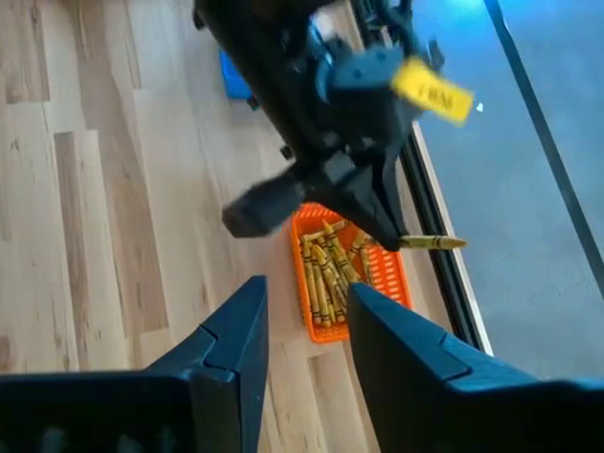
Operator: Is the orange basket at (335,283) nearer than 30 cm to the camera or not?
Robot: No
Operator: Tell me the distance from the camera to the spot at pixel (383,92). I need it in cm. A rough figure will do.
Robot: Depth: 21 cm.
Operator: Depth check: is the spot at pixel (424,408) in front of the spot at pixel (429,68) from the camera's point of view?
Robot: Yes
